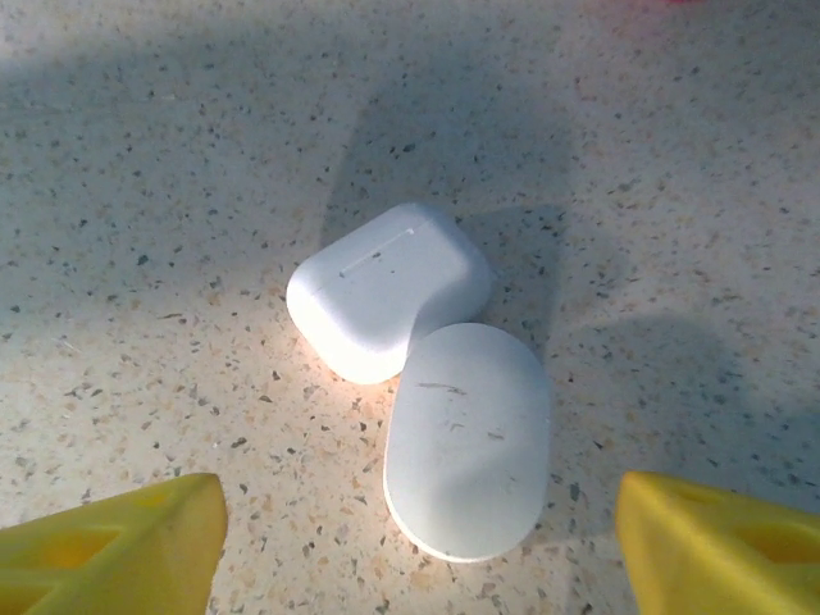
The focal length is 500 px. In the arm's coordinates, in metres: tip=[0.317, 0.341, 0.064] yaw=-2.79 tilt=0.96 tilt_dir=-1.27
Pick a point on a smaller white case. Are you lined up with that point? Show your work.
Smaller white case: pixel (405, 276)
Going straight down, the gripper lands at: (410, 515)
Offset right in the image ≈ -0.002 m
Offset up in the image ≈ 0.066 m
Image right, in the arm's axes = (cos(yaw), sin(yaw)) = (cos(-2.79), sin(-2.79)) = (-0.939, -0.344)
Image up, in the arm's axes = (-sin(yaw), cos(yaw)) = (0.344, -0.939)
Move = offset right · image right + offset up · image up = -0.002 · (-0.939, -0.344) + 0.066 · (0.344, -0.939) = (0.025, -0.061) m
Target = tip + move = (0.317, 0.341) + (0.025, -0.061) = (0.342, 0.280) m
Length of the move = √(0.025² + (-0.061)²) = 0.066 m
Lined up (within 0.02 m)? 0.066 ≥ 0.02, so no
